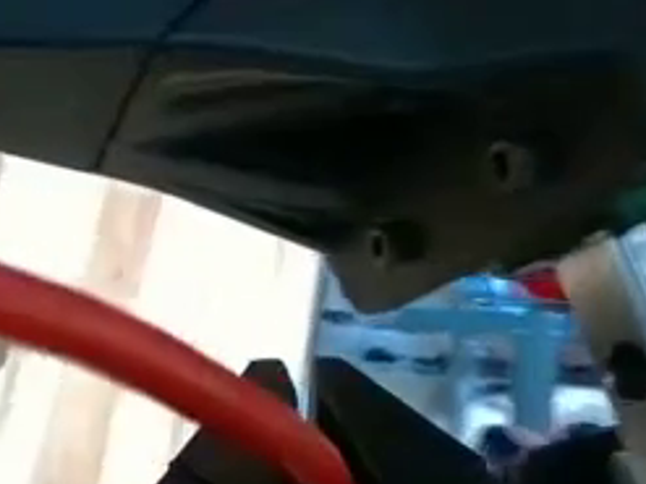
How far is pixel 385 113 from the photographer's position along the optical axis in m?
0.09

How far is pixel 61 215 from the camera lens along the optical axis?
281 mm

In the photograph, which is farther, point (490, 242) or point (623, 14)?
point (490, 242)

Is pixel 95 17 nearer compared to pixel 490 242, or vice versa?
pixel 95 17

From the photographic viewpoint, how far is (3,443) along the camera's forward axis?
0.25 meters

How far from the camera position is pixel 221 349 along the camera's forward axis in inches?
15.75

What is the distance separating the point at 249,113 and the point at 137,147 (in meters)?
0.01

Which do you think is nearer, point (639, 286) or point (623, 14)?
point (623, 14)

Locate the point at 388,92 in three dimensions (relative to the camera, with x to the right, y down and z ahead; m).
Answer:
(0.006, -0.014, 0.080)

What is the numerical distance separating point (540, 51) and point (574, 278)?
1.32 inches

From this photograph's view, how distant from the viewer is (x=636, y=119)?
0.07 meters

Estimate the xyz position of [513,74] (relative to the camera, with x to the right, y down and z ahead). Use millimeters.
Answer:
(16, -14, 74)

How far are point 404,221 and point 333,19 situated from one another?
30mm

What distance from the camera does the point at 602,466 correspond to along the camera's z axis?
0.375 feet

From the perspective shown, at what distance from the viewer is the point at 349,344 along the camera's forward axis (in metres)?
2.90

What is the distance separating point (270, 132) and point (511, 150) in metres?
0.02

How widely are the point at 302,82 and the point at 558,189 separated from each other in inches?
1.02

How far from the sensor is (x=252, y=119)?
0.08m

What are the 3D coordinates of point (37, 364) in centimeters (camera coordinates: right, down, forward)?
(-9.5, 4.1, 27.0)

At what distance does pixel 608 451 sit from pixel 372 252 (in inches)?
1.62

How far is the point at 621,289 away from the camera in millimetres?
93
